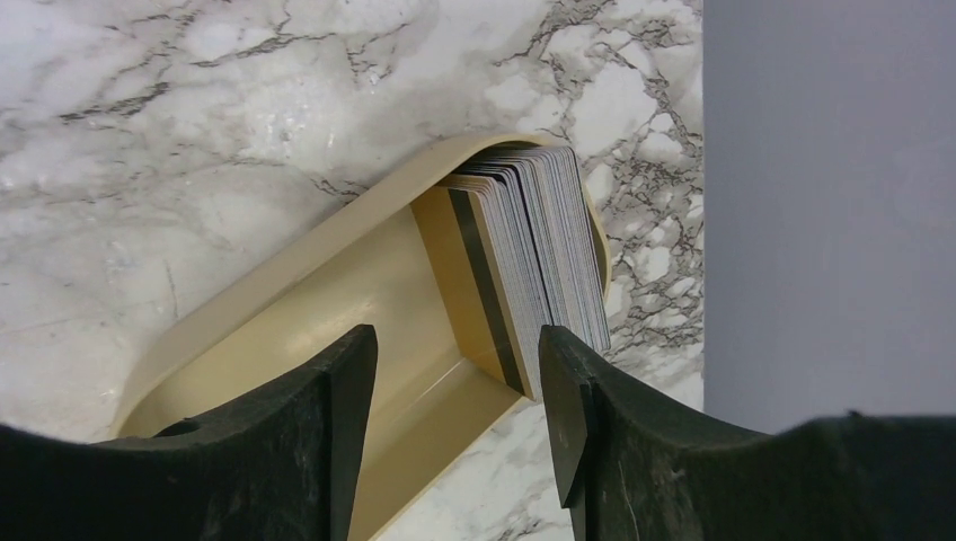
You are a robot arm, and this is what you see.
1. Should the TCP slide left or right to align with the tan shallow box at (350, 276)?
left
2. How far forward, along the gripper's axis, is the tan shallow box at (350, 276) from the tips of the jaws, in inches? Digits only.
1.7
